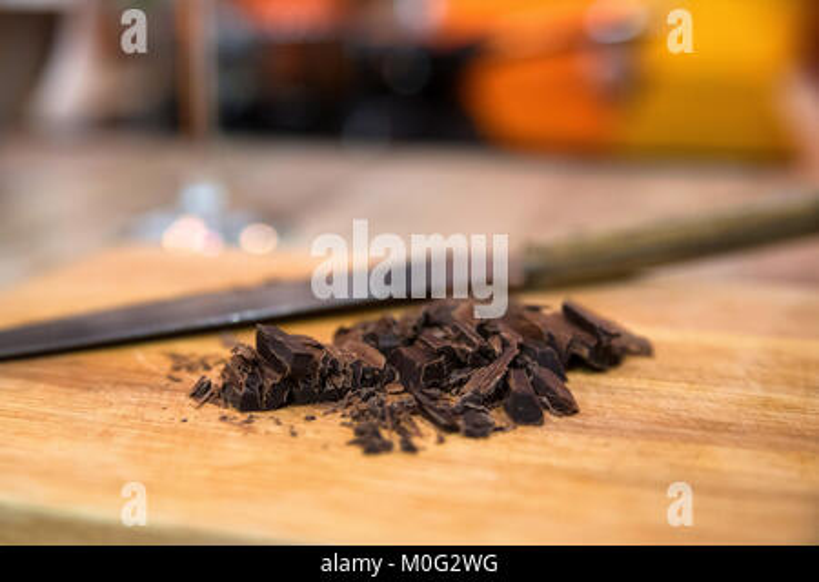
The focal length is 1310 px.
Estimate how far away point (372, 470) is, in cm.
34.5
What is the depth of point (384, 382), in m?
0.389
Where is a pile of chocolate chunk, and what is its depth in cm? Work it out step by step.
Pixel: (424, 370)
Opposite edges: (192, 391), (650, 351)
Apparent size = √((650 - 192)² + (391 - 351)²) = 460 px
Actual size ≈ 13.5 cm
Distance = focal length × actual size / apparent size = 1310 × 13.5 / 460 = 38.4 cm
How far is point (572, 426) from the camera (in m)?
0.370
